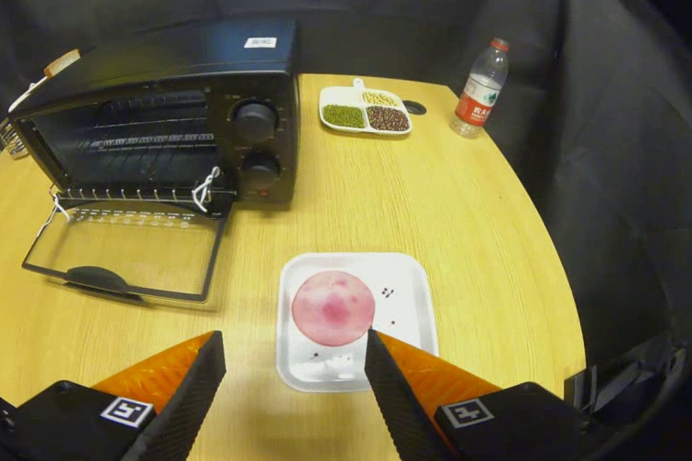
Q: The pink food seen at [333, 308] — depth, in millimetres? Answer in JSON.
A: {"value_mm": 279}
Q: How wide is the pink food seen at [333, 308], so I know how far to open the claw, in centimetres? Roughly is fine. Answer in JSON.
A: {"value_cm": 8}
